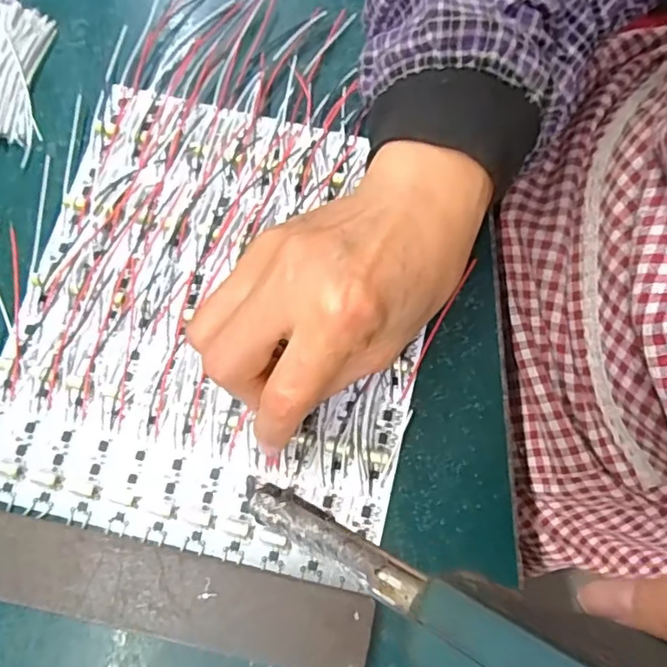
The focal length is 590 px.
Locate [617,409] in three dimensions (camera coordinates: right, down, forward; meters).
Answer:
(0.162, 0.045, 0.340)

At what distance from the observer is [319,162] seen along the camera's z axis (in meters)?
0.332

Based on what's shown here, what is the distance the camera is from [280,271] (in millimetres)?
213

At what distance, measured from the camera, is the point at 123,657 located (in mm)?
235

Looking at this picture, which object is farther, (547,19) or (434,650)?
(547,19)

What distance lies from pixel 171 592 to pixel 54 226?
0.656 ft

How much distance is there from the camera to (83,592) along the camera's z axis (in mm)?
230

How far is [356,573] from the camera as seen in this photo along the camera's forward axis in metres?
0.177

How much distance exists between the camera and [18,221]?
319 millimetres

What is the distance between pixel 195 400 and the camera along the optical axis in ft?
0.910

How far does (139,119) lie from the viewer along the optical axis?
33.9 cm

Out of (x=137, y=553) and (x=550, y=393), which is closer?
(x=137, y=553)

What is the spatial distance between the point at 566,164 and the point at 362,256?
0.702ft

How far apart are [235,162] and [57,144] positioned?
0.340ft

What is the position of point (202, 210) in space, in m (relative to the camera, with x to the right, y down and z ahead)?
(-0.069, -0.062, 0.317)

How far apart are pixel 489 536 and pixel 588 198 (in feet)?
0.687

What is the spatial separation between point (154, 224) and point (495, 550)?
0.760ft

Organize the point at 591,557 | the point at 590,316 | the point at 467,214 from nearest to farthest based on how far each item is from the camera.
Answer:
1. the point at 467,214
2. the point at 590,316
3. the point at 591,557

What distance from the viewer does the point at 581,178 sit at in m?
0.367

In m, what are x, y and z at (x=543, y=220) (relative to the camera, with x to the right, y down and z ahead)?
(0.124, -0.064, 0.364)

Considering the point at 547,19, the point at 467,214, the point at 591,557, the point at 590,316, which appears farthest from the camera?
the point at 591,557

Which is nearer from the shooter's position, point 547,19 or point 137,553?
point 137,553
